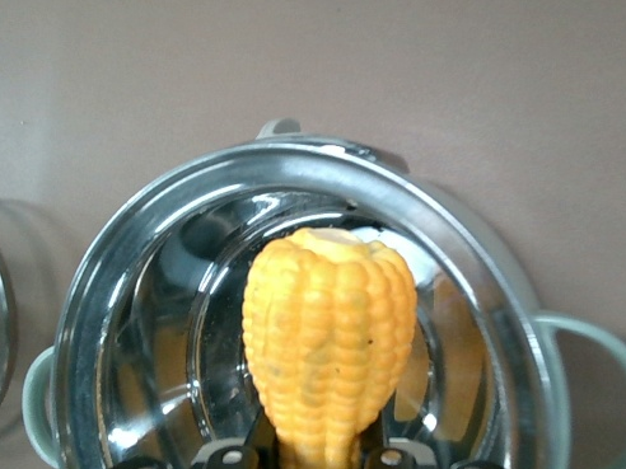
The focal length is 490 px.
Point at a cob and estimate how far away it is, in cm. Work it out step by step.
Location: (327, 331)
Endpoints: (255, 387), (396, 387)
Size in pixels = 396 − 255 = 141 px
Physical size ≈ 3.8 cm
Distance = focal length × physical size ÷ size in pixels = 490 × 3.8 ÷ 141 = 13.2 cm
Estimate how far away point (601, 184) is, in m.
0.29
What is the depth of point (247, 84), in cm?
35.9
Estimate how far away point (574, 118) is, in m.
0.30
